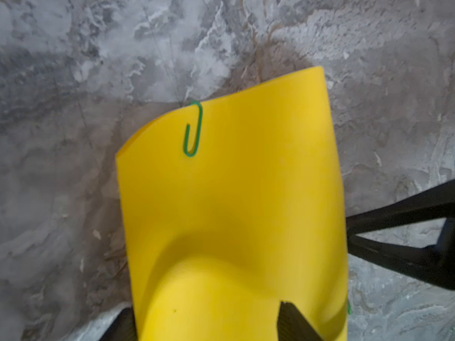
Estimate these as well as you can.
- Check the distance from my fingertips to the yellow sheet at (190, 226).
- 3.2 centimetres.
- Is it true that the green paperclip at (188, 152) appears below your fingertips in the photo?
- No.
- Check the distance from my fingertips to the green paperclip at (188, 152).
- 5.8 centimetres.
